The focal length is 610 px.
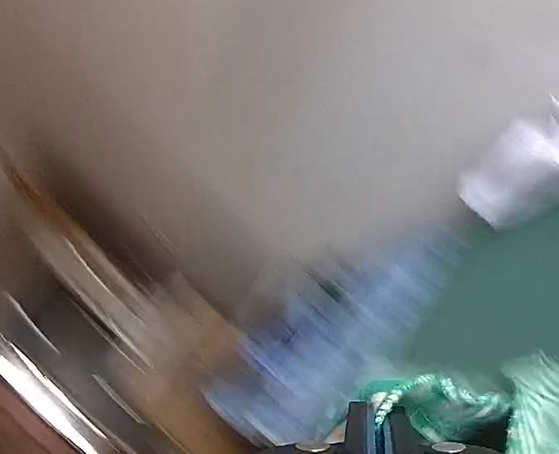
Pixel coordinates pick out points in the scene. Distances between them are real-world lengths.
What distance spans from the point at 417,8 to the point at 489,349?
49.8cm

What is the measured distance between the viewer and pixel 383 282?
1.197 meters

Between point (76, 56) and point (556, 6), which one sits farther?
point (76, 56)

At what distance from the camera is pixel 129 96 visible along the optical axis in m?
1.573

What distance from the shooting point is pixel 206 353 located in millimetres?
1752

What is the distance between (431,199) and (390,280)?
172 mm

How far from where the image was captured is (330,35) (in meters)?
0.988

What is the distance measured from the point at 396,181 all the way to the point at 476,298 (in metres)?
0.461

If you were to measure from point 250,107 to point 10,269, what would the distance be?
2.218m

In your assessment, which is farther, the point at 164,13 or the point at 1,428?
the point at 1,428

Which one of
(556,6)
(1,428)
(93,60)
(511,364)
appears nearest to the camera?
(511,364)

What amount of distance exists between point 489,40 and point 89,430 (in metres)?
2.810

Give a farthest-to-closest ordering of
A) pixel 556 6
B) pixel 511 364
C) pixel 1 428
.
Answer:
pixel 1 428 > pixel 556 6 > pixel 511 364

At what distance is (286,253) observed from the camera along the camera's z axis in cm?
168.4

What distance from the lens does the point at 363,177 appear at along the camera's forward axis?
1.218 m

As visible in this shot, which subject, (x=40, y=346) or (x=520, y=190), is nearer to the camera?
(x=520, y=190)

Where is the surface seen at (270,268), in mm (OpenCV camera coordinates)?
(-27, 118, 1816)

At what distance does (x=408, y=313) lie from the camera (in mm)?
989

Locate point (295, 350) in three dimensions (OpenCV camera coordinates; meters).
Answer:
(0.031, 0.260, 1.308)

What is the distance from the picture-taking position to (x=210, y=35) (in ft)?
3.873

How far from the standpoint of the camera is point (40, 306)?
303.6 cm

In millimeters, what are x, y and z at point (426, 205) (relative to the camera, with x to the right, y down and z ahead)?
(277, -41, 1153)

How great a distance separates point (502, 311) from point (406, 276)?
1.553 ft
